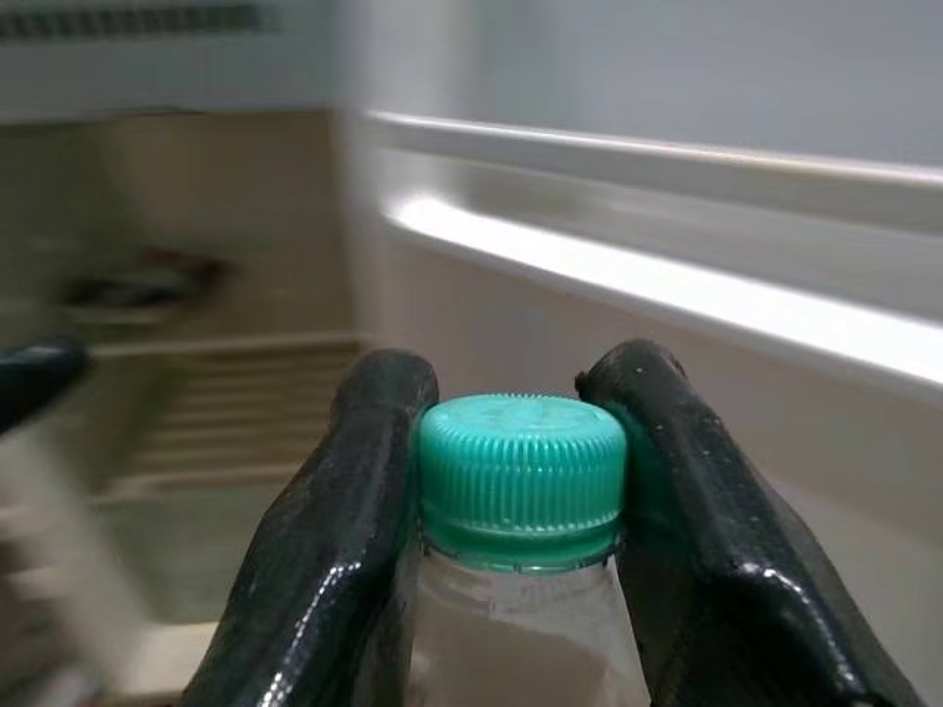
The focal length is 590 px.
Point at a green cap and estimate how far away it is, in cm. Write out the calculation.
Location: (522, 470)
Endpoints: (422, 483), (624, 483)
Size in pixels = 624 − 422 = 202 px
Real size ≈ 2.5 cm
Distance from the camera = focal length × real size / size in pixels = 590 × 2.5 / 202 = 7.3 cm
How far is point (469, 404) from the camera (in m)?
0.083
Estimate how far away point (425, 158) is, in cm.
25.4
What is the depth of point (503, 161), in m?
0.230
